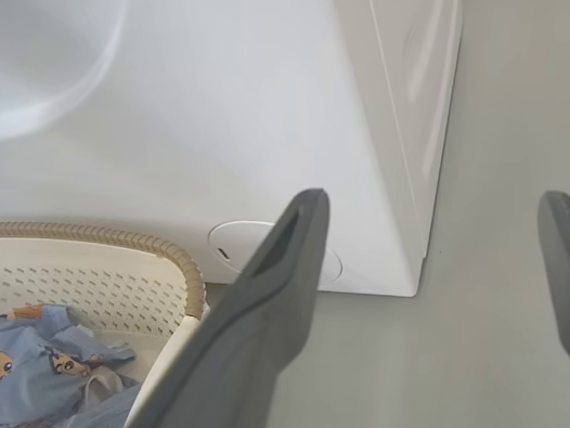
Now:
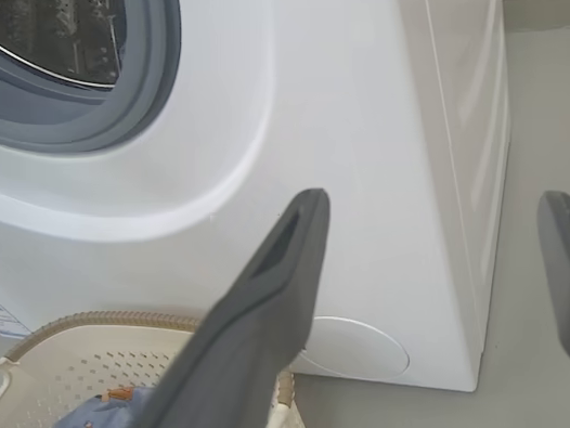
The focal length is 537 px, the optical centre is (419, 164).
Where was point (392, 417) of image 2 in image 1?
[327, 327]
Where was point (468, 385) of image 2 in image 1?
[407, 290]
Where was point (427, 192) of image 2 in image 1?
[341, 65]
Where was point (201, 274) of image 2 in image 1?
[93, 177]
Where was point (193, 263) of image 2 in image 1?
[81, 165]
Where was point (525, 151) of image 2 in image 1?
[476, 48]
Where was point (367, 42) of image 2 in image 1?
out of view
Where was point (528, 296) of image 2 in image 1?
[474, 199]
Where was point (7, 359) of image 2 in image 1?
out of view
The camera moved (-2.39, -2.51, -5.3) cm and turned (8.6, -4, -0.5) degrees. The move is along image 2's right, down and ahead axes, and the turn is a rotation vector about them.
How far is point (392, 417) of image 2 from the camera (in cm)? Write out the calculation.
In image 1: (327, 327)
Lens distortion: small
Corrected for the turn = (327, 327) rotated by (-8.6, 4, 0.5) degrees = (359, 417)
Parallax in x = 359 - 392 = -33 px
Pixels from centre = 359 - 419 = -60 px
Depth = (focal length × move right - pixels from centre × move ahead) / parallax = (537 × (-2.39) - (-60) × (-5.3)) / (-33) = (-1283.43 - 318) / (-33) = -1601.43 / (-33) = 48.5 cm
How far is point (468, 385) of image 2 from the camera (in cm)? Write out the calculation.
In image 1: (407, 290)
Lens distortion: small
Corrected for the turn = (407, 290) rotated by (-8.6, 4, 0.5) degrees = (443, 379)
Parallax in x = 443 - 468 = -25 px
Pixels from centre = 443 - 419 = 24 px
Depth = (focal length × move right - pixels from centre × move ahead) / parallax = (537 × (-2.39) - 24 × (-5.3)) / (-25) = (-1283.43 - (-127.2)) / (-25) = -1156.23 / (-25) = 46.2 cm
